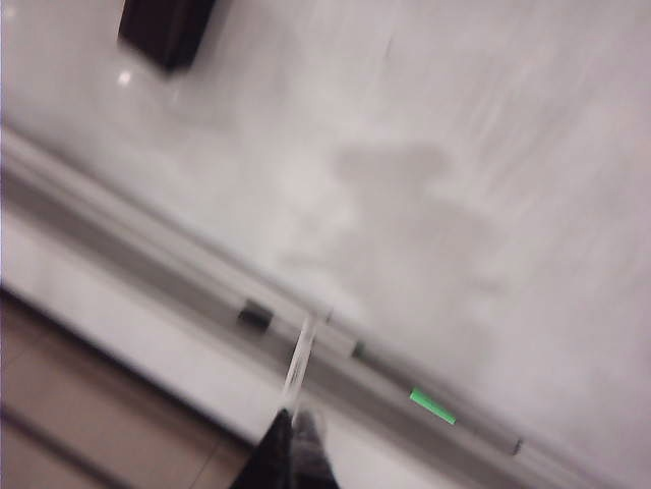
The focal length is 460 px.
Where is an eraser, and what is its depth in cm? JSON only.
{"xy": [168, 29], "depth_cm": 32.8}
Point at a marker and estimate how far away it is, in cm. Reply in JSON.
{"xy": [300, 361], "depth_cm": 43.5}
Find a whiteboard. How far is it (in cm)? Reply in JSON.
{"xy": [488, 153], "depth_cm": 31.9}
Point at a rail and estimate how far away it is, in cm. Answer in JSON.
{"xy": [184, 276], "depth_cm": 48.6}
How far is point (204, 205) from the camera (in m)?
0.47
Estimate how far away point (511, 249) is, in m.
0.35
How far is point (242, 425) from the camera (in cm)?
128.3
